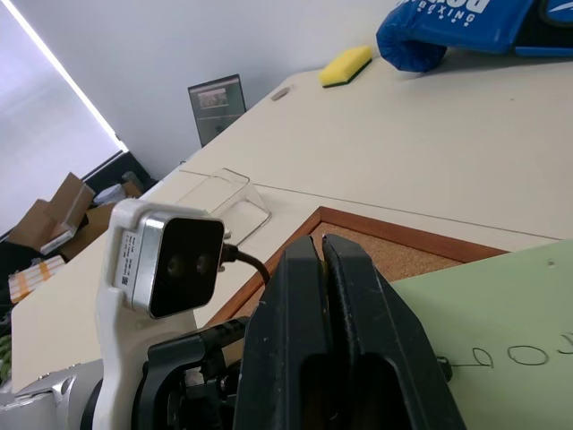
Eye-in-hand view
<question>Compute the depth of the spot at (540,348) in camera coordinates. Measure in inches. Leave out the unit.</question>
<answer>3.2</answer>
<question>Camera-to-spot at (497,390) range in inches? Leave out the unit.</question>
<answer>3.0</answer>
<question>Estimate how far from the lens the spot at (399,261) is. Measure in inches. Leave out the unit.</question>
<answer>10.6</answer>
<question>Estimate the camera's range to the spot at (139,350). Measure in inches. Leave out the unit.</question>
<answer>5.7</answer>
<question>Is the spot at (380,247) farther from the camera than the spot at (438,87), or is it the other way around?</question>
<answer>spot at (438,87)</answer>
